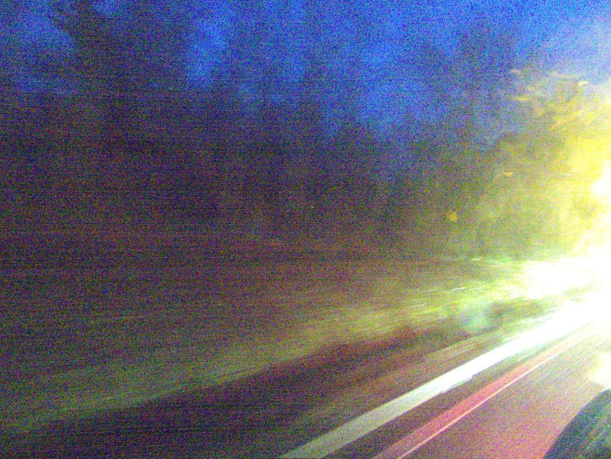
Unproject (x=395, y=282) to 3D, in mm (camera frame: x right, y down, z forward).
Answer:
(1622, 924, 7018)

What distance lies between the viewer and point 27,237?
4797mm

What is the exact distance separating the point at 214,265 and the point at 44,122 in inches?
126

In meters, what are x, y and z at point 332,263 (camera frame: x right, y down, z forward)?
(0.47, 0.59, 6.86)

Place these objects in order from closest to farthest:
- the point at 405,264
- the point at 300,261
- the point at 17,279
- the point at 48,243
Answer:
the point at 17,279, the point at 48,243, the point at 300,261, the point at 405,264

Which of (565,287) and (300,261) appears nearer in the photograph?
(300,261)

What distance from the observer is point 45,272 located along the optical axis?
388cm

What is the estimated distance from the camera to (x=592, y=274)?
41.1 ft

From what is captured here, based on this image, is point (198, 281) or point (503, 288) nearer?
point (198, 281)

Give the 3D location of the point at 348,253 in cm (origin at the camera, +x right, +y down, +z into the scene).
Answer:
(100, 55, 907)

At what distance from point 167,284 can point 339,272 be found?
2.99 meters

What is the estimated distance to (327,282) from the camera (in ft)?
19.6

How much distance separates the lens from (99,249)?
507 cm

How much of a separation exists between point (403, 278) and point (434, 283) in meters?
0.66

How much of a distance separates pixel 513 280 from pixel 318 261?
5392mm

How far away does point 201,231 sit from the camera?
9.61m

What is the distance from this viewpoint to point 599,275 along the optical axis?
12.5 meters

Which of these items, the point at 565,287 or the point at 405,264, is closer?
the point at 405,264

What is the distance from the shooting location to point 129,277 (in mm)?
4356

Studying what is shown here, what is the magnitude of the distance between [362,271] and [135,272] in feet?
13.1

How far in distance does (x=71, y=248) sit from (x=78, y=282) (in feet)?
3.64

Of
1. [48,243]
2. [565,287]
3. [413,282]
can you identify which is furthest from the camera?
[565,287]

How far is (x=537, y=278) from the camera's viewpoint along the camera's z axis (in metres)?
10.2
